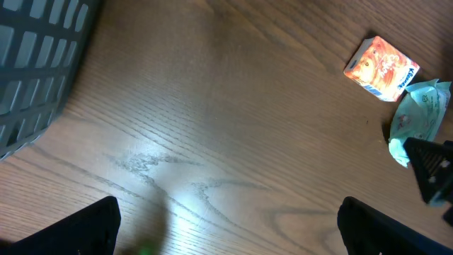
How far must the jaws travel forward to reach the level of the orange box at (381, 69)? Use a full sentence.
To be level with the orange box, the gripper must still advance 21.3 cm.
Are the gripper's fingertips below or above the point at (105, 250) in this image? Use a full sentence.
The gripper's fingertips appear above the point at (105, 250) in the image.
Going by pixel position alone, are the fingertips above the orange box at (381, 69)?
No.
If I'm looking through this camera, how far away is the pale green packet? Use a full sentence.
The estimated depth of the pale green packet from the camera is 30.0 cm.
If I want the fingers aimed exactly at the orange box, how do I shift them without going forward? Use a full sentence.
The sideways and vertical offset from the gripper's axis to the orange box is 18.8 cm to the right and 1.3 cm up.
